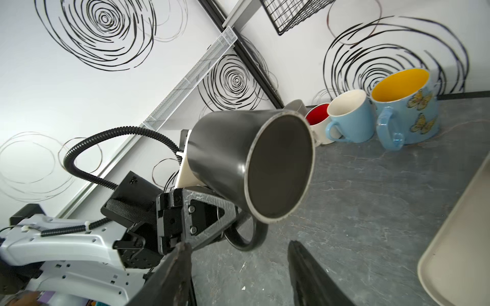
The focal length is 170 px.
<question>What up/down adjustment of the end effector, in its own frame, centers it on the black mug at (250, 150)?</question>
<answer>Up: 4.5 cm.</answer>
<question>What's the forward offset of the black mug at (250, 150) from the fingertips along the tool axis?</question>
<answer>2.5 cm.</answer>
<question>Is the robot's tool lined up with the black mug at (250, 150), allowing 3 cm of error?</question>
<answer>No.</answer>
